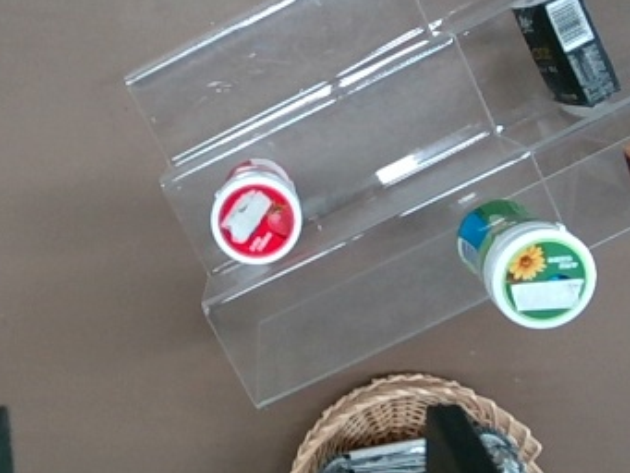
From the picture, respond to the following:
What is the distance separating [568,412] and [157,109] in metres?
0.421

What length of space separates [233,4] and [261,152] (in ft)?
0.379

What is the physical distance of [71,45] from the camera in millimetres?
546

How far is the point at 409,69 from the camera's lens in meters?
0.559

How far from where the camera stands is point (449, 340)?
2.052 feet

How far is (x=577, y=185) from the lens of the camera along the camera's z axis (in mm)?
503

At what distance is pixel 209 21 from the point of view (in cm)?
54.4

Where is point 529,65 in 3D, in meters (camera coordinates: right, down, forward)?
(0.164, -0.131, 0.562)

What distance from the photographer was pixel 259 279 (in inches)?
20.31

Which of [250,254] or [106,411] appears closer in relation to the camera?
[250,254]

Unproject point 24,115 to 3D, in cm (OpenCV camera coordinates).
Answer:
(-22.9, -9.5, 56.0)

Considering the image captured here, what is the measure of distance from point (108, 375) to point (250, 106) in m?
0.258

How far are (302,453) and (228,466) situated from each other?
8.3 cm

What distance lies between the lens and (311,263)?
583mm

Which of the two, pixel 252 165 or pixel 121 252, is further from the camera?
pixel 121 252

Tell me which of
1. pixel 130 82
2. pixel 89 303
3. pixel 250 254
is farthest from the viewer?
pixel 89 303

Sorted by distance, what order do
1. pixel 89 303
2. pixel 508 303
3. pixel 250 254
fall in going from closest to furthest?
1. pixel 508 303
2. pixel 250 254
3. pixel 89 303

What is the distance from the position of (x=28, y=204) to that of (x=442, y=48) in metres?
0.350

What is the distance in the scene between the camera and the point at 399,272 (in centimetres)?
58.8

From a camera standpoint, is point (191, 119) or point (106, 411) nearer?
point (191, 119)

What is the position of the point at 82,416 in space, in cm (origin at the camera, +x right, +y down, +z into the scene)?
(-19.7, 15.2, 63.0)

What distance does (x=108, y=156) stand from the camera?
1.872ft

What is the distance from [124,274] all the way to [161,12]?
0.702ft
